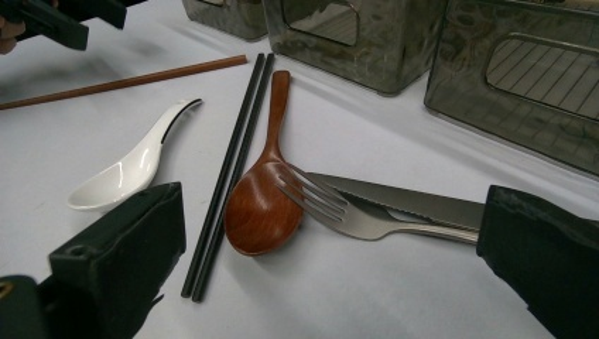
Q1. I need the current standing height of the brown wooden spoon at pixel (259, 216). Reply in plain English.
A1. I'd say 1.7 centimetres.

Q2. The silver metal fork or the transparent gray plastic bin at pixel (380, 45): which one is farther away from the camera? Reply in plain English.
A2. The transparent gray plastic bin is farther.

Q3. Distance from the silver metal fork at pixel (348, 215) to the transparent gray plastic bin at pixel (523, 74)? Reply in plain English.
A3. Looks like 18.2 centimetres.

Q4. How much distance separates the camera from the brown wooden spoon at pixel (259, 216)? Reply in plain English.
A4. I'd say 15.7 centimetres.

